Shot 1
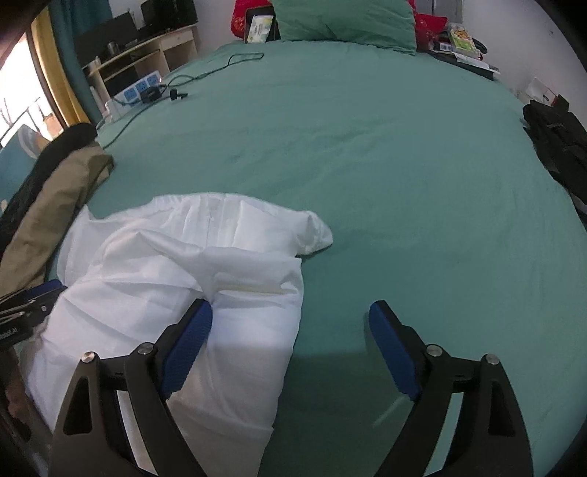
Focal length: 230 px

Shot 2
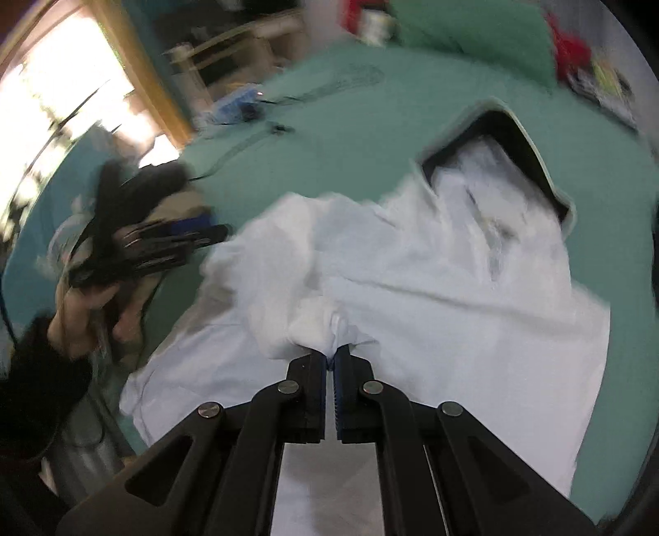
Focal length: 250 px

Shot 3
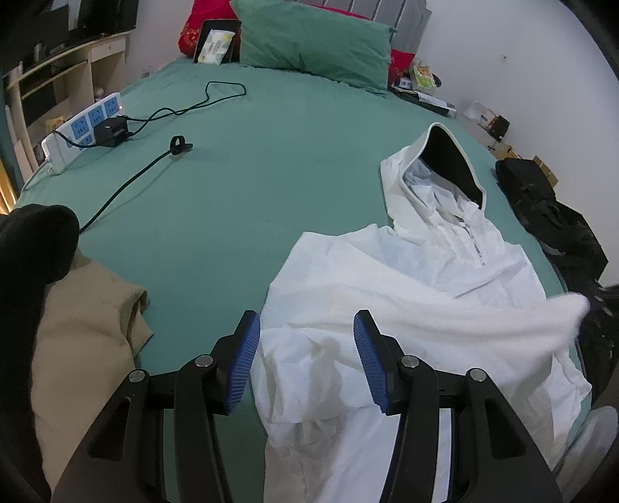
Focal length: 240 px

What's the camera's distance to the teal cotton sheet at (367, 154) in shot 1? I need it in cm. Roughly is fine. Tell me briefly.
I'd say 20 cm.
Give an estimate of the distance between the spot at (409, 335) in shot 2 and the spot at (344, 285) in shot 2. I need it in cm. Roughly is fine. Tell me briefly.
It comes to 7 cm.
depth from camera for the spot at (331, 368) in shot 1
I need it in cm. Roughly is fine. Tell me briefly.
The spot at (331, 368) in shot 1 sits about 11 cm away.
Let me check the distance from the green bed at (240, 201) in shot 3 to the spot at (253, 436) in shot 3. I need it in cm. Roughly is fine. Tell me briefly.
approx 22 cm
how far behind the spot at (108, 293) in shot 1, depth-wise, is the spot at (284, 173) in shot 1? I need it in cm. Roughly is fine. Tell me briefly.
Roughly 8 cm farther from the camera.
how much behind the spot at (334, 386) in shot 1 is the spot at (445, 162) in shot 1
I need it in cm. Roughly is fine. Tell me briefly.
9 cm more distance.
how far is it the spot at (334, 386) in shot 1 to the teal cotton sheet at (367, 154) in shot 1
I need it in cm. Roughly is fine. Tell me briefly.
About 20 cm apart.
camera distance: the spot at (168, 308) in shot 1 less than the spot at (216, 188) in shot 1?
yes
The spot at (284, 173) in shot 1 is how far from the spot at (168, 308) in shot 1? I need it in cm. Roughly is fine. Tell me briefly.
It comes to 15 cm.
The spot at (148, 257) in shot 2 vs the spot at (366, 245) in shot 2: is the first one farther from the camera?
no
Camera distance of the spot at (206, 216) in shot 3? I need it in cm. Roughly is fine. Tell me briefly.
22 cm.
